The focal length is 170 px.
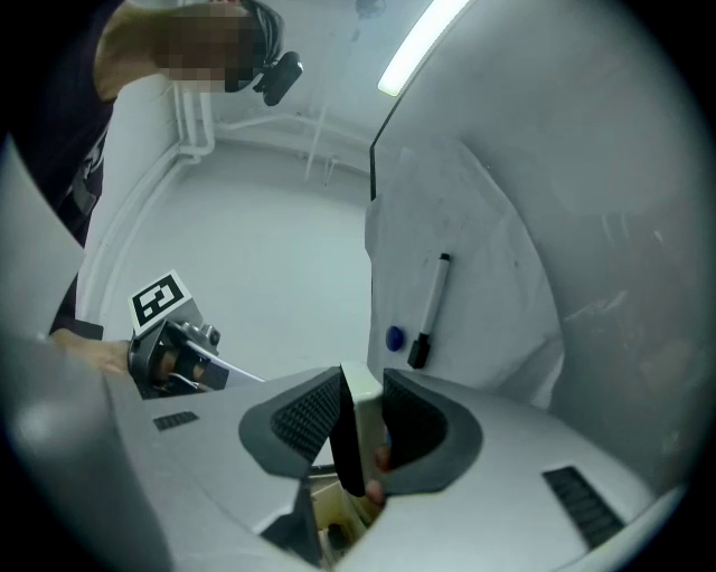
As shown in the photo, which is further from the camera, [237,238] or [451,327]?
[237,238]

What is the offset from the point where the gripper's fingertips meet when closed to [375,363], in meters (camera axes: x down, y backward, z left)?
(0.052, -0.107, -0.029)

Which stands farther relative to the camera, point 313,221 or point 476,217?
point 313,221

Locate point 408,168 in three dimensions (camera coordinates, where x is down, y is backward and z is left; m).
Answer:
(-0.154, -0.193, -0.066)

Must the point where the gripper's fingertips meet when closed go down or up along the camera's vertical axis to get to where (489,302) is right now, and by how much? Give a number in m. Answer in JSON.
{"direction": "up", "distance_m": 0.041}

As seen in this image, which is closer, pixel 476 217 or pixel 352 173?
pixel 476 217

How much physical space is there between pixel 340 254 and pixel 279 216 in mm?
763

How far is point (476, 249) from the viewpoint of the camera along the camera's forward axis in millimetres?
113

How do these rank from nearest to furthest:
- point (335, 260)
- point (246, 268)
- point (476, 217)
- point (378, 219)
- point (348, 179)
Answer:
point (476, 217)
point (378, 219)
point (246, 268)
point (335, 260)
point (348, 179)

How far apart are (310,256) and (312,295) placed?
1.287ft

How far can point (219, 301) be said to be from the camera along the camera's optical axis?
1171mm

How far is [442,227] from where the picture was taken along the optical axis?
14.7 centimetres

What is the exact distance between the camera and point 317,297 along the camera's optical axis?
4.982 feet

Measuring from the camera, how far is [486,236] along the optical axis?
105 millimetres

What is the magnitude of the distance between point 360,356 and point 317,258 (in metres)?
1.04

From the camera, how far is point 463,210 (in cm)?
12.4

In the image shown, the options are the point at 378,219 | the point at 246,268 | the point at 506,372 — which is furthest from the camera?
the point at 246,268

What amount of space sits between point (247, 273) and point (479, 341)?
1627mm

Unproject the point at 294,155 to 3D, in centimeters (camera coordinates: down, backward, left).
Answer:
(-177.0, -190.7, 88.1)

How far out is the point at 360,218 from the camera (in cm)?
199.9

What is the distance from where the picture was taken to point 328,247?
171.5 cm

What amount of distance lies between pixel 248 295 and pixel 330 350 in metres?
0.85

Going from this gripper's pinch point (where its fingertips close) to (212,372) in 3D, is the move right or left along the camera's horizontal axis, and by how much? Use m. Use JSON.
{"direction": "left", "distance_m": 0.107}

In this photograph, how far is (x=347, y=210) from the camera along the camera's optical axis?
195.1 centimetres

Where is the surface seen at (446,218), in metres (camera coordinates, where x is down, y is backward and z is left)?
(-0.062, -0.142, -0.082)

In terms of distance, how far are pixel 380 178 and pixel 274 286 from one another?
135.0cm

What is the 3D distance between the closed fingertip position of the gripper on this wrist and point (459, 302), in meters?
0.10
